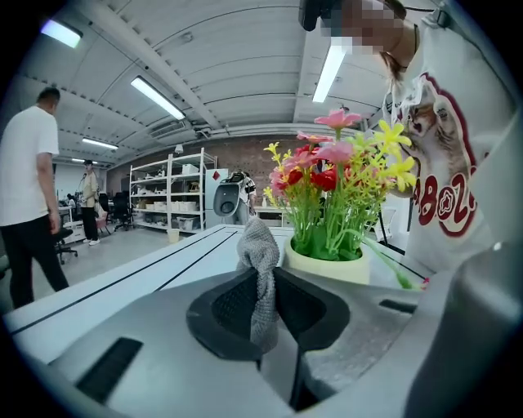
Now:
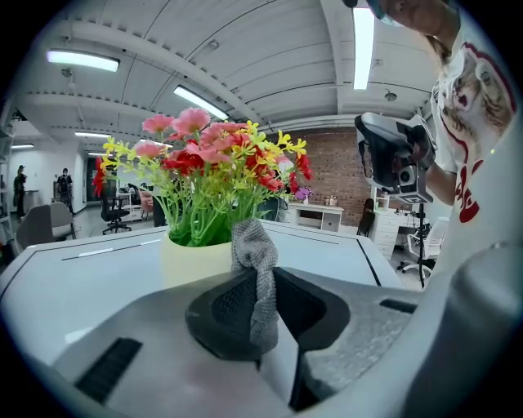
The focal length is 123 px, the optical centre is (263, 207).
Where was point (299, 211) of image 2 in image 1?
[258, 213]
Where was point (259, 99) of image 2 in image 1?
[218, 101]
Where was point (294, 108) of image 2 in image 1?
[252, 114]
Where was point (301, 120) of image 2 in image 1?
[258, 126]
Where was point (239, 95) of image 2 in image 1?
[198, 94]
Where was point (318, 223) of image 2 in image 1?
[277, 223]
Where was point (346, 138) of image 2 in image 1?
[299, 145]
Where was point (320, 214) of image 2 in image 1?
[279, 215]
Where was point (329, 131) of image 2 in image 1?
[284, 137]
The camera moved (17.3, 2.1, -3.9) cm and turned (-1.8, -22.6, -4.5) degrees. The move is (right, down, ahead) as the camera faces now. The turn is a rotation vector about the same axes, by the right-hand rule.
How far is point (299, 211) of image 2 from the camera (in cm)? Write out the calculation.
Same point in image 1: (258, 213)
Lens distortion: small
With the camera's turn undone = (258, 213) rotated by (1.8, 22.6, 4.5) degrees = (308, 211)
Shift in x = 308 - 299 = 9 px, too small to triangulate
Depth by eye ~ 265.9 cm
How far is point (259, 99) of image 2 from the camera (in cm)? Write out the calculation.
Same point in image 1: (218, 101)
Lens distortion: too large to triangulate
Depth by eye ~ 216.1 cm
